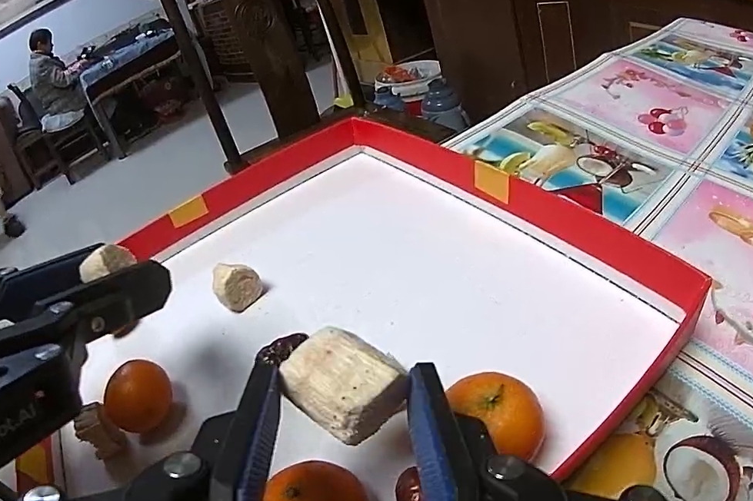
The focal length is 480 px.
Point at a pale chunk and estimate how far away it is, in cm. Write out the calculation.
Position in the image: (338, 379)
Edges: (301, 344), (388, 418)
Size in pixels = sqrt((388 - 301)^2 + (418 - 344)^2) = 114 px
True size: about 2.9 cm
Distance = focal length * true size / size in pixels = 480 * 2.9 / 114 = 12.2 cm
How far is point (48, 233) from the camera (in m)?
2.65
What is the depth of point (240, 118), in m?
3.07
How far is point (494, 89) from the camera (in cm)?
151.1
